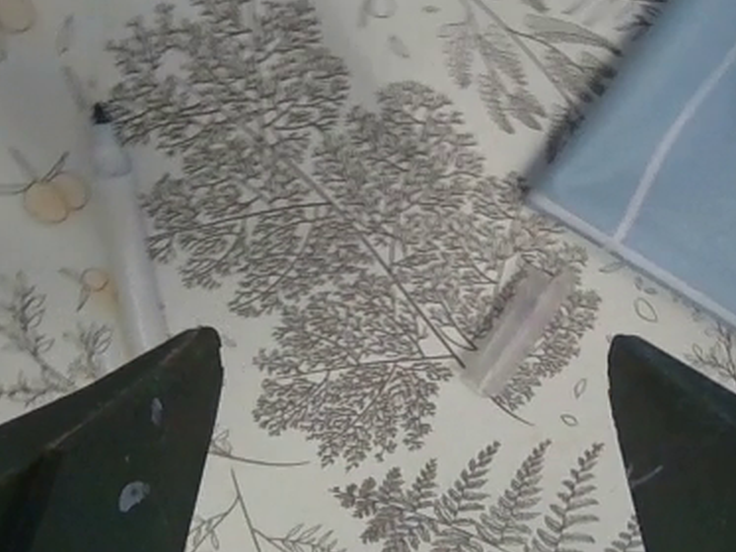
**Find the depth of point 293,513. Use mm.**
Estimated at 243 mm.

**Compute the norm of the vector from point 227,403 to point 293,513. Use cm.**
Somewhere around 5 cm.

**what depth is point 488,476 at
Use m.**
Somewhere near 0.25 m.

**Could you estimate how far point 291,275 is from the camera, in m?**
Looks like 0.21 m.

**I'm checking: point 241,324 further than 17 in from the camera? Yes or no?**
No.

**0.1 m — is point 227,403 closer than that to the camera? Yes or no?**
No.

